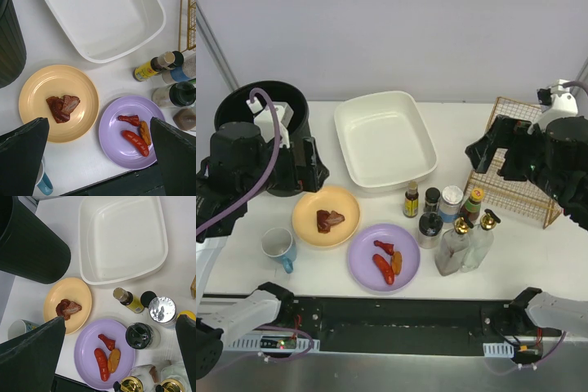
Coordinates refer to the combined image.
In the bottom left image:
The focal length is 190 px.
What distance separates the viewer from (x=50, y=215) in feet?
2.919

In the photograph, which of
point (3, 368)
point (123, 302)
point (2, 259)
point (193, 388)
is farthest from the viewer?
point (2, 259)

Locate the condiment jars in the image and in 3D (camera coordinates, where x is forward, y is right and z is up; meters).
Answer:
(162, 309), at (0.382, 0.132, -0.033)

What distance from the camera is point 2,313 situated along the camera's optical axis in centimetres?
90.2

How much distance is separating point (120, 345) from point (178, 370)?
26.4 centimetres

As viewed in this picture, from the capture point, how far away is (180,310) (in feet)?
1.654

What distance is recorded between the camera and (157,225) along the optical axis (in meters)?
0.603

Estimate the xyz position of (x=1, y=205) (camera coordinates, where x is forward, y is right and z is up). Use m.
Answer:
(0.627, -0.293, 0.271)

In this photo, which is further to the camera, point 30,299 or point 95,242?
point 30,299

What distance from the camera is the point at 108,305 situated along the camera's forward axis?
2.032 feet

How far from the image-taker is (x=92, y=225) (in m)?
0.722

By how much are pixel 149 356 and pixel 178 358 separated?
7.7 centimetres

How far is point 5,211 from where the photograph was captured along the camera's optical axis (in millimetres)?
642

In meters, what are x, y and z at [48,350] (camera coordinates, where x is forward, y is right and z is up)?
(0.120, -0.030, -0.034)

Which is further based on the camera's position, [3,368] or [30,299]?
[30,299]

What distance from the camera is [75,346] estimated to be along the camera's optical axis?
60.7 cm

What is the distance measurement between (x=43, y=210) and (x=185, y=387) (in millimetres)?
928

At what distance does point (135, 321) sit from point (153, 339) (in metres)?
0.128
